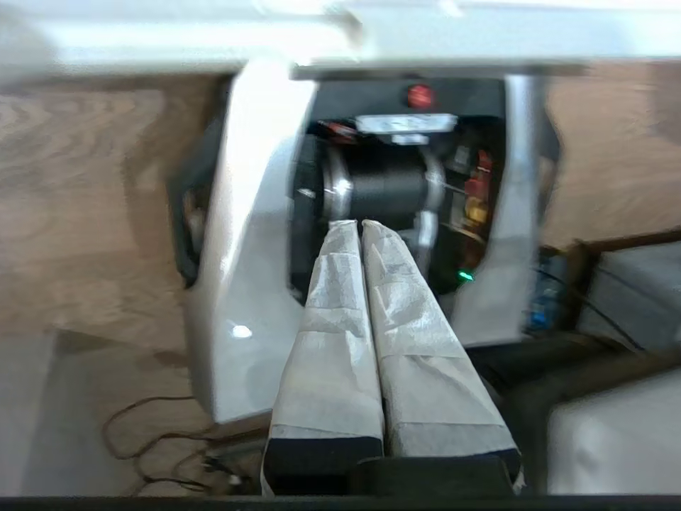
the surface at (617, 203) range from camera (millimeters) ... 1151
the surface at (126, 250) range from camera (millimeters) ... 748
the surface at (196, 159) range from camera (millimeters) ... 518
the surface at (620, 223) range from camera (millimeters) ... 1183
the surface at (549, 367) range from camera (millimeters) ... 390
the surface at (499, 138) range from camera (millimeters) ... 642
